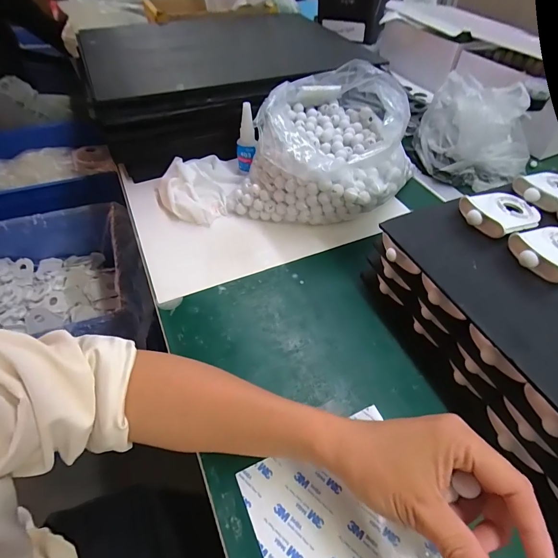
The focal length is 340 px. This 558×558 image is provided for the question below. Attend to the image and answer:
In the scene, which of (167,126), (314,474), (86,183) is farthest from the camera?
(86,183)

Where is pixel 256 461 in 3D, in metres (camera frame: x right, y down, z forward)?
(-0.019, 0.153, 0.284)

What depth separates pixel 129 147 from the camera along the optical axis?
49.1 cm

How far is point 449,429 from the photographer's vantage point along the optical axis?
0.21 meters

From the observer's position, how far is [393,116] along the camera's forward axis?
420mm

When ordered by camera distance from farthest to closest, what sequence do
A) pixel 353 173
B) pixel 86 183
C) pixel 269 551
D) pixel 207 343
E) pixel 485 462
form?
1. pixel 86 183
2. pixel 353 173
3. pixel 207 343
4. pixel 269 551
5. pixel 485 462

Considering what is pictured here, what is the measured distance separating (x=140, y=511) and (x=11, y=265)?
0.78 m

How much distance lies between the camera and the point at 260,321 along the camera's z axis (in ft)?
1.24

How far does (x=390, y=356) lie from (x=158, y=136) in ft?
1.44

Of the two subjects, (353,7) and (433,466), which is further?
(353,7)

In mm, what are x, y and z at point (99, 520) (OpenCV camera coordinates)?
(-213, 286, 403)

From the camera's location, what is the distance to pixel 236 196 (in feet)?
1.62

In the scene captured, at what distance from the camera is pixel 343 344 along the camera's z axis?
0.37 meters

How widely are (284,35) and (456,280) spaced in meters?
0.77

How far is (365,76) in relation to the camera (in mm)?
492

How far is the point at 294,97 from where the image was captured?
0.54 metres

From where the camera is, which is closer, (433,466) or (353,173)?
(433,466)

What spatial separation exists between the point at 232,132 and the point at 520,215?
1.371 feet

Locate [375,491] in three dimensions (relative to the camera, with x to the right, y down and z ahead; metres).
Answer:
(0.059, 0.130, 0.207)

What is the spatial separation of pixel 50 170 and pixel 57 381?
48.16 inches

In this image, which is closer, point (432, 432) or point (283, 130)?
point (432, 432)

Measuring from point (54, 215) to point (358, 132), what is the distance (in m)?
0.80

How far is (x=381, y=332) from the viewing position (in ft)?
1.25
